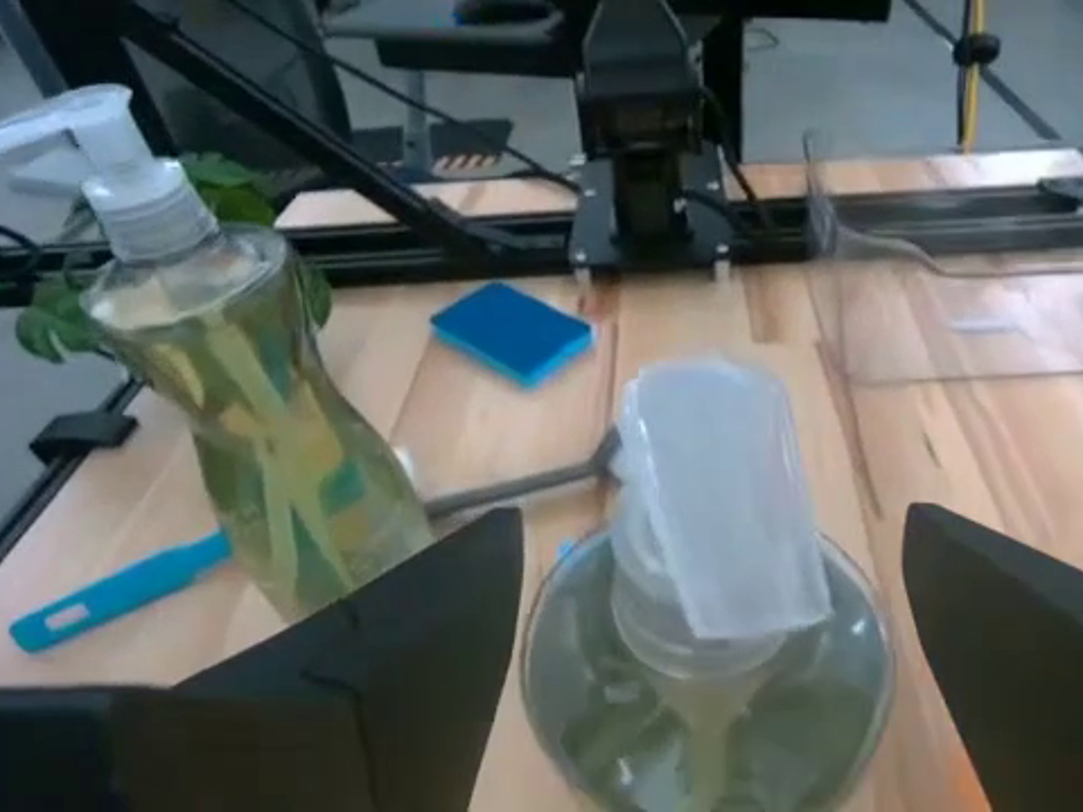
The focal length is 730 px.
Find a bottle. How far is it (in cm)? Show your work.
Location: (192, 296)
Opposite edges: (146, 376), (300, 274)
Size in the image = sqrt((300 - 146)^2 + (376 - 274)^2) = 185 px
True size ≈ 5.8 cm
Depth = focal length * true size / size in the image = 730 * 5.8 / 185 = 22.9 cm
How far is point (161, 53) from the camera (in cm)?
47.6
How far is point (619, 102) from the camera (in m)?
0.48
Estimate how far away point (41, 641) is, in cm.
35.3
